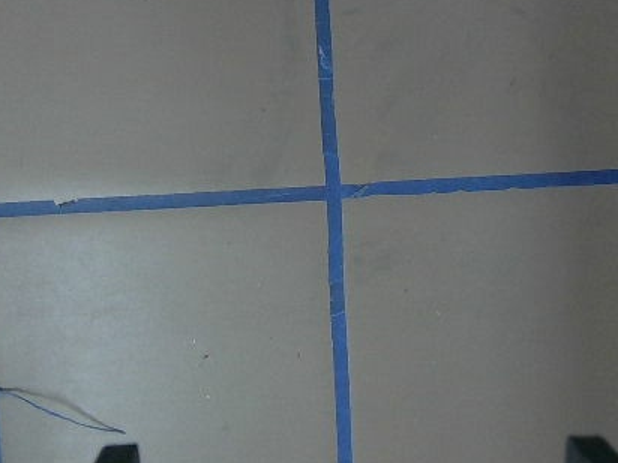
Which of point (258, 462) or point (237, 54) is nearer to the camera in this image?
point (237, 54)

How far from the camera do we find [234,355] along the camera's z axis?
0.490 metres

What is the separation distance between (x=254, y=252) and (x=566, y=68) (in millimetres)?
246

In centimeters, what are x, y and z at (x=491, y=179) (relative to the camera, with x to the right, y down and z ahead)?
(12.4, -3.6, 47.8)

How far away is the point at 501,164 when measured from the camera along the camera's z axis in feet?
1.564

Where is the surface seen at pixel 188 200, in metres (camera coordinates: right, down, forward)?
(-0.083, -0.022, 0.476)

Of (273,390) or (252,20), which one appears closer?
(252,20)

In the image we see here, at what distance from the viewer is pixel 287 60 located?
0.466m

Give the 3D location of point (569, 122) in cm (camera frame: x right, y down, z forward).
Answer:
(17.6, -7.4, 47.4)

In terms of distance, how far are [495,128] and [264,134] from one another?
0.157 metres

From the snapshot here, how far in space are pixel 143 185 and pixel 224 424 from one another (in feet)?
0.582

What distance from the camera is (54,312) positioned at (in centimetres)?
48.4

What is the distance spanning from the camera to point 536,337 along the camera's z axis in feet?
1.611

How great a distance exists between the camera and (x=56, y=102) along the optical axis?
46.7cm

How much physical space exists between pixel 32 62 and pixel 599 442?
0.433 meters

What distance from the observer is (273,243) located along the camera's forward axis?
48.1 cm

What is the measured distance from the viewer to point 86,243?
1.570 ft

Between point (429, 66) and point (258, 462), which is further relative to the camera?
point (258, 462)

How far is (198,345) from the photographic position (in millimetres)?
488

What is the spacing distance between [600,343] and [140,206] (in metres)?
0.333

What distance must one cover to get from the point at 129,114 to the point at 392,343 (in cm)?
24.0
